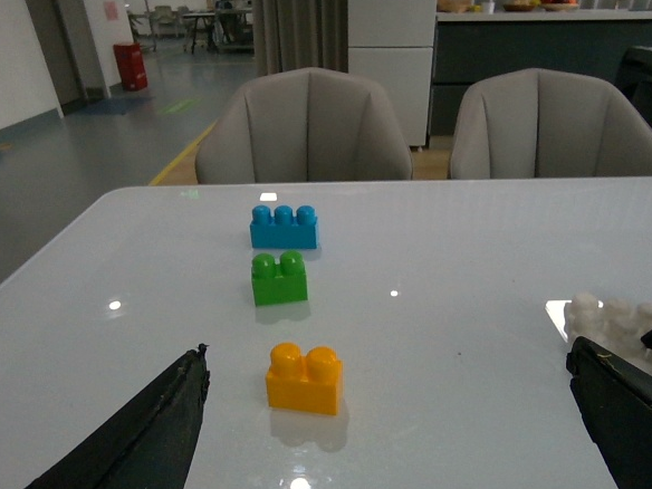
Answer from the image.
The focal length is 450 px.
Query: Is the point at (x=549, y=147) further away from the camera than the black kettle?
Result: There isn't a black kettle in this view.
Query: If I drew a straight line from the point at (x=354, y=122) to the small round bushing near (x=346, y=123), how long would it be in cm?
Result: I can't tell, because I don't see any small round bushing.
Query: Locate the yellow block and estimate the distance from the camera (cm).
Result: (x=304, y=380), 38.2 centimeters
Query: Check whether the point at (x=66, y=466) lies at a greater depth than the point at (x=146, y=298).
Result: No.
